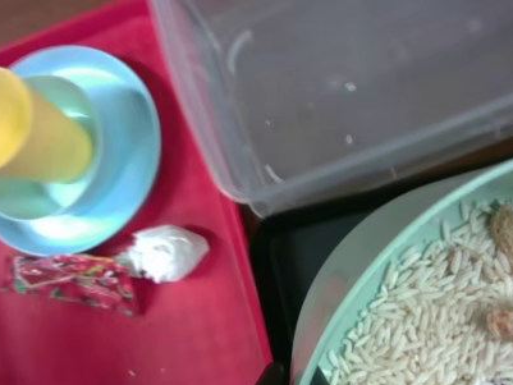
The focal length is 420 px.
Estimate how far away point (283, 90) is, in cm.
34.9
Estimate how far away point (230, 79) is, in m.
0.358
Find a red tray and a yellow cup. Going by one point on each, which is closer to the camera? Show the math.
Red tray: pixel (78, 383), depth ≈ 35.4 cm
Yellow cup: pixel (7, 136), depth ≈ 28.9 cm
Depths: 28.9 < 35.4
Answer: yellow cup
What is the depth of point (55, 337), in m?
0.361
